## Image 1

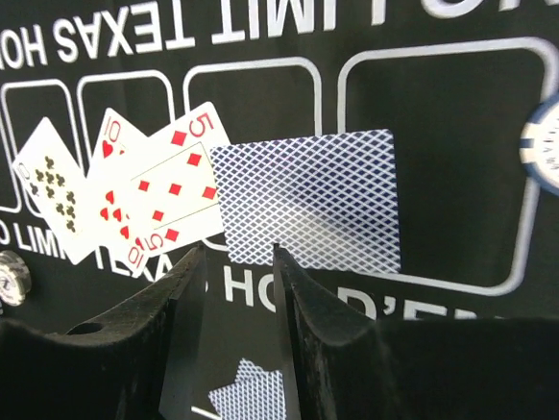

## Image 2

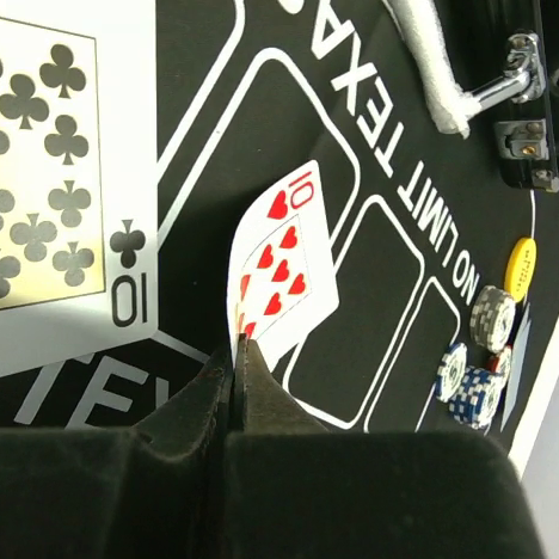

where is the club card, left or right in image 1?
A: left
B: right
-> A
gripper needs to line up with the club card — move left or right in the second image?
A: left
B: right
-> A
